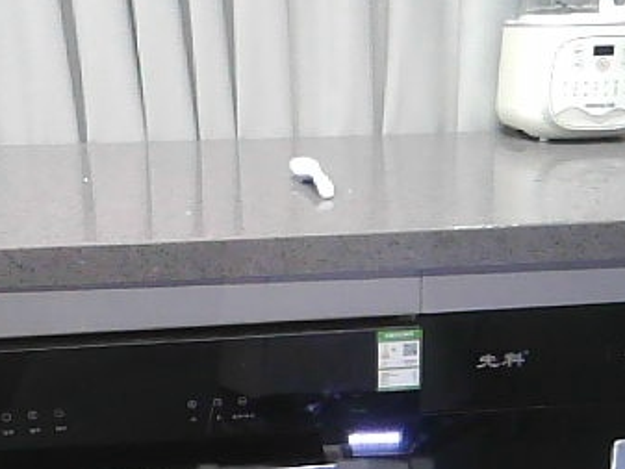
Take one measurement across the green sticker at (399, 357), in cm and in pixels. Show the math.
True size: about 6.5 cm
Opposite edges: (399, 329), (399, 390)
Size in pixels = 390 - 329 = 61 px
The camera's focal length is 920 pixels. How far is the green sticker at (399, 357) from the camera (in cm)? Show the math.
Depth = focal length * true size / size in pixels = 920 * 6.5 / 61 = 98.0 cm
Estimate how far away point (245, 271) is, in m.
0.87
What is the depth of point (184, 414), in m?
0.91
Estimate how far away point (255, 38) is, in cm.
141.9
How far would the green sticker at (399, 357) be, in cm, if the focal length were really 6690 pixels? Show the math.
Depth = focal length * true size / size in pixels = 6690 * 6.5 / 61 = 712.9 cm
